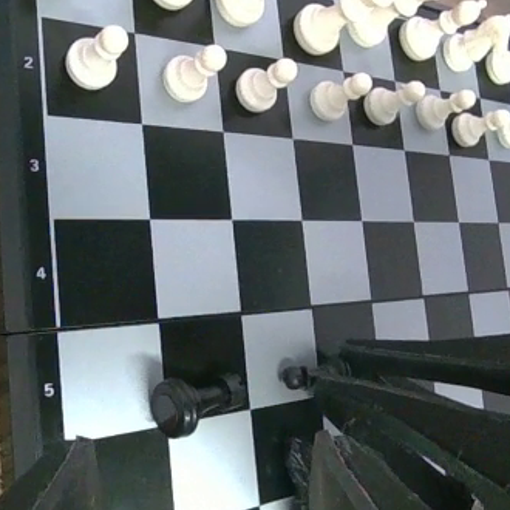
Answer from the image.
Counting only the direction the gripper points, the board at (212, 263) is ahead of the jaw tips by 0.112 m.
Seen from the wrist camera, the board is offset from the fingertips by 0.003 m to the right.
